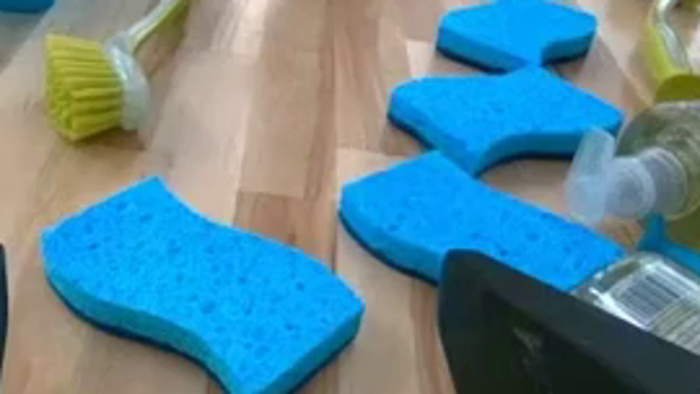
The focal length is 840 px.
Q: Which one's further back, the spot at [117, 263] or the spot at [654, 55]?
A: spot at [654, 55]
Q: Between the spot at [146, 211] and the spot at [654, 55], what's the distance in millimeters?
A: 362
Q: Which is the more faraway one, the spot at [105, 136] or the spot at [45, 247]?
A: spot at [105, 136]
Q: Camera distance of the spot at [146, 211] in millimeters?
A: 322
